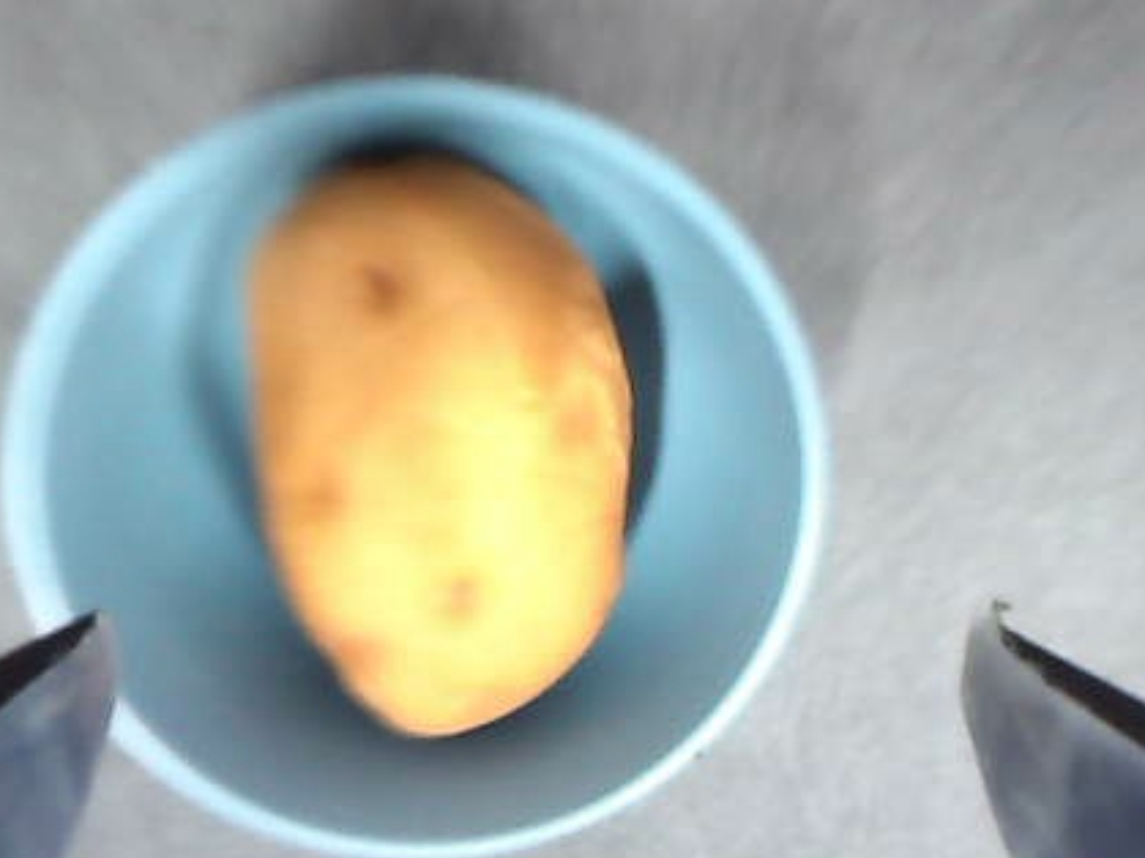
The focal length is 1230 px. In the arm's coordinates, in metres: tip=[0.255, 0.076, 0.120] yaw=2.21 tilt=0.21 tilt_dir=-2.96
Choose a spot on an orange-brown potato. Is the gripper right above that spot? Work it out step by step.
Orange-brown potato: at (441, 444)
Spot straight below the gripper: (524, 517)
Offset right in the picture ≈ -0.012 m
Offset up in the picture ≈ 0.012 m
Picture right, in the arm's axes = (cos(yaw), sin(yaw)) = (cos(2.21), sin(2.21)) = (-0.597, 0.803)
Picture up, in the arm's axes = (-sin(yaw), cos(yaw)) = (-0.803, -0.597)
Move = offset right × picture right + offset up × picture up = -0.012 × (-0.597, 0.803) + 0.012 × (-0.803, -0.597) = (-0.002, -0.017) m
Goal = tip + move = (0.255, 0.076) + (-0.002, -0.017) = (0.253, 0.059) m
Length of the move = √((-0.002)² + (-0.017)²) = 0.017 m
Lined up (within 0.02 m)? 0.017 < 0.02, so yes
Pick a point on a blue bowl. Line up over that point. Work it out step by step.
Blue bowl: at (730, 575)
Spot straight below the gripper: (524, 517)
Offset right in the picture ≈ 0.036 m
Offset up in the picture ≈ -0.015 m
Picture right, in the arm's axes = (cos(yaw), sin(yaw)) = (cos(2.21), sin(2.21)) = (-0.597, 0.803)
Picture up, in the arm's axes = (-sin(yaw), cos(yaw)) = (-0.803, -0.597)
Move = offset right × picture right + offset up × picture up = 0.036 × (-0.597, 0.803) + (-0.015) × (-0.803, -0.597) = (-0.009, 0.038) m
Goal = tip + move = (0.255, 0.076) + (-0.009, 0.038) = (0.246, 0.114) m
Length of the move = √((-0.009)² + 0.038²) = 0.039 m
Lined up to begin with (within 0.02 m)? 0.039 ≥ 0.02, so no
